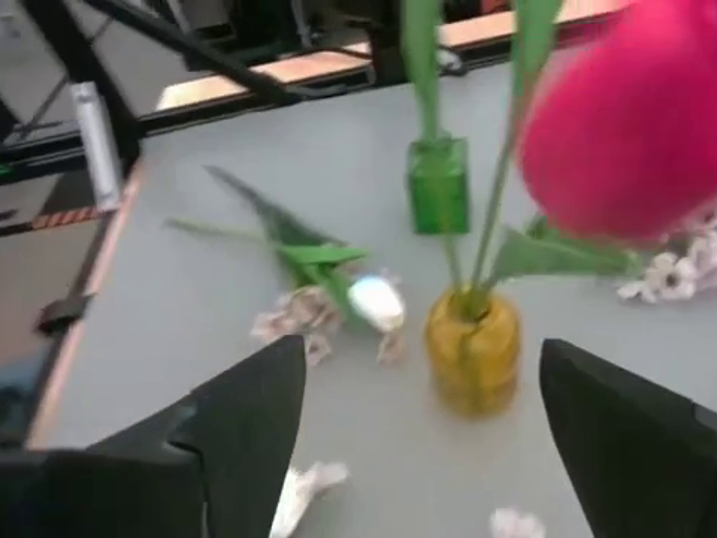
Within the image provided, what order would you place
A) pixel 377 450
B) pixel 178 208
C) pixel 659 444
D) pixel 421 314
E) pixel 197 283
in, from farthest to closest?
pixel 178 208 > pixel 197 283 > pixel 421 314 > pixel 377 450 > pixel 659 444

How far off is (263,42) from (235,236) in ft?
8.116

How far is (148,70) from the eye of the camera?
2.874 meters

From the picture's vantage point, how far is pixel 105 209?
59.1cm

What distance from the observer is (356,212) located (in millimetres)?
491

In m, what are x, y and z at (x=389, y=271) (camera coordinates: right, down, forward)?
(0.028, 0.002, 0.434)

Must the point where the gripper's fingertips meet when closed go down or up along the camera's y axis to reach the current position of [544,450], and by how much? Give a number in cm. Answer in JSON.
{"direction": "down", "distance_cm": 9.8}

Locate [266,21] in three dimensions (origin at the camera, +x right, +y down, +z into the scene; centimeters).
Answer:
(-48.2, -130.2, 255.9)

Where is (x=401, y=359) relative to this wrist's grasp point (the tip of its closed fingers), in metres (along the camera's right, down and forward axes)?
(0.017, 0.051, 0.264)

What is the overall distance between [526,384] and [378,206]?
234 millimetres

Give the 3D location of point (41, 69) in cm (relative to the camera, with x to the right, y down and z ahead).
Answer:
(-207.5, -130.5, 323.8)

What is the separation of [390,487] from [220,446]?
279mm

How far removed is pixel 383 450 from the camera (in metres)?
0.328

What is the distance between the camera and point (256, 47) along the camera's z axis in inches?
104.02

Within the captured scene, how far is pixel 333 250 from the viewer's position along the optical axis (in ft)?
1.349

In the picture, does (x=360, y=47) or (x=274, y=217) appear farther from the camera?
(x=360, y=47)

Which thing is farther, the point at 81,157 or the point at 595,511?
the point at 81,157

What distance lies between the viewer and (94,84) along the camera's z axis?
58.9cm

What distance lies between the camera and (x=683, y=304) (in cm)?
34.8

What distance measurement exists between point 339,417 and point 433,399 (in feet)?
0.228

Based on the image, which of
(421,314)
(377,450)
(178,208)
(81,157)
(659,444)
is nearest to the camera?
(659,444)

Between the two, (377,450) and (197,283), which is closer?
(377,450)

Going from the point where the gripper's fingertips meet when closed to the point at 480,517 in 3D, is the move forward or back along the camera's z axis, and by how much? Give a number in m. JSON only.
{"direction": "forward", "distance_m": 0.179}

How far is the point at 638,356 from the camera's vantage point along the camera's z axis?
1.085ft

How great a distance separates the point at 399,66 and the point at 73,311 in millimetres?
455

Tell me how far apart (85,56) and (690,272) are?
651mm

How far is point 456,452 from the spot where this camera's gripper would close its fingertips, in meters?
0.237
